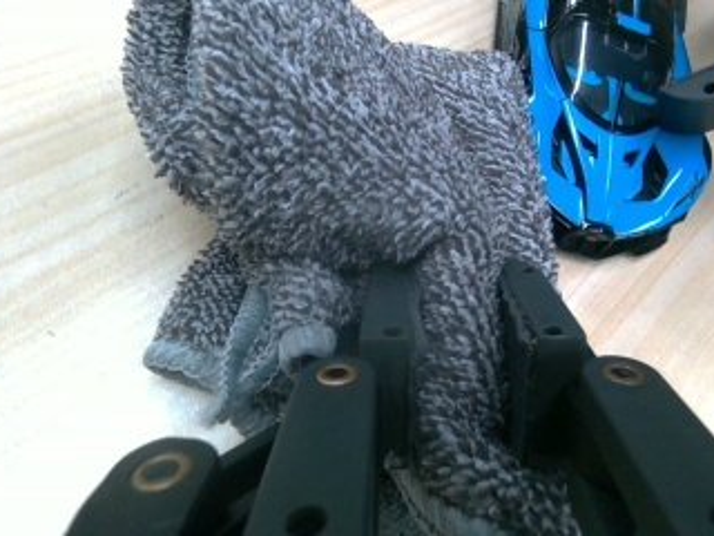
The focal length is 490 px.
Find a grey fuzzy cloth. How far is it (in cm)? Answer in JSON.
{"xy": [335, 137], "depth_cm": 8.0}
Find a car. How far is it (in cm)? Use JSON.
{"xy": [599, 50], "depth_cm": 14.5}
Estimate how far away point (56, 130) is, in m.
0.123
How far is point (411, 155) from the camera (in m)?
0.084
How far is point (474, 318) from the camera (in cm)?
8.2
